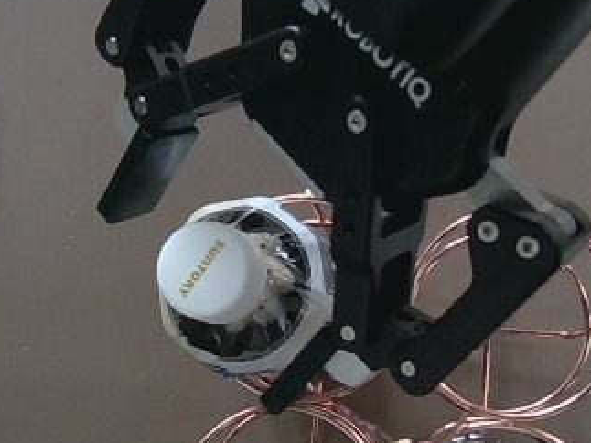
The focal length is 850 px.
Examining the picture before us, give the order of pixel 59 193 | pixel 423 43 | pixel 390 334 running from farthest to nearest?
pixel 59 193
pixel 390 334
pixel 423 43

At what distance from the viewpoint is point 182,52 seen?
22.9 centimetres

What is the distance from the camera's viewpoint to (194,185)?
48.3 centimetres

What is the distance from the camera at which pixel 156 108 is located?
8.60 inches

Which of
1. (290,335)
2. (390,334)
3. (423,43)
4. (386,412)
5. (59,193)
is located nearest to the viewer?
(423,43)

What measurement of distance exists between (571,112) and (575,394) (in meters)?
0.159

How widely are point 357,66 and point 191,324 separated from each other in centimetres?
11.7

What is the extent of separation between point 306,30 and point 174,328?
0.120 metres

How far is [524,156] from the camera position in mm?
479

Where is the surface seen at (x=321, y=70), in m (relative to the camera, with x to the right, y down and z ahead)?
(0.006, -0.035, 0.197)

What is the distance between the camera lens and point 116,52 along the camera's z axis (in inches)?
8.80

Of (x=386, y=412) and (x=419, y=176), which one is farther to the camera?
(x=386, y=412)

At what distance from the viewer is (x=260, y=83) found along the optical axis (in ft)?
0.667

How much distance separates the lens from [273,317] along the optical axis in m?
0.275

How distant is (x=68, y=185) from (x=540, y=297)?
27.0cm

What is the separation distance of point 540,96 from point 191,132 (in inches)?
12.07

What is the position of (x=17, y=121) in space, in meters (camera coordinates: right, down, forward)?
(-0.158, -0.056, 0.494)

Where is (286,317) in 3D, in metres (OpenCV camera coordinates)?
(-0.003, 0.031, 0.277)

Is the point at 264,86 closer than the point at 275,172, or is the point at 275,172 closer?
the point at 264,86

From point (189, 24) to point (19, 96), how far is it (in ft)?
0.979

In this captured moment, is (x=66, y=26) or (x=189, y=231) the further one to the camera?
(x=66, y=26)

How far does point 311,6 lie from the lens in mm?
195

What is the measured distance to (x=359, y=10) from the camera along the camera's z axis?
0.525 ft
